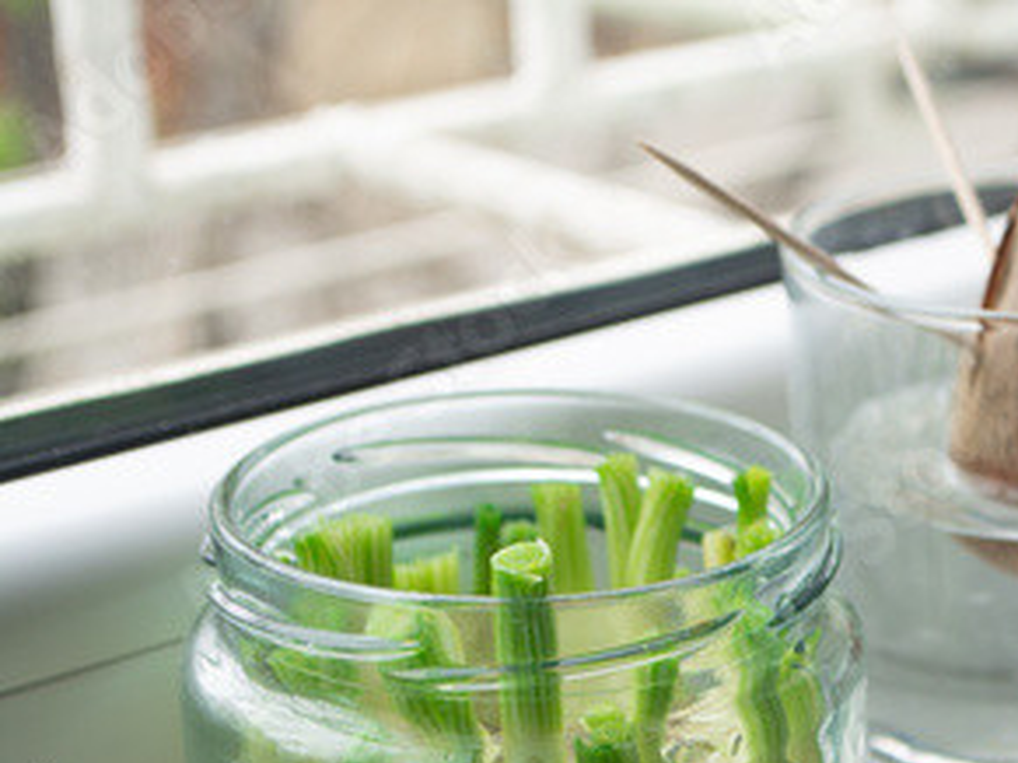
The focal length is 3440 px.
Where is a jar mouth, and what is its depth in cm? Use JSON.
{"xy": [491, 467], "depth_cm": 44.8}
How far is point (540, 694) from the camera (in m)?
0.39
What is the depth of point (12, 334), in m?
0.48
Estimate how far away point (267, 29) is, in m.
0.54
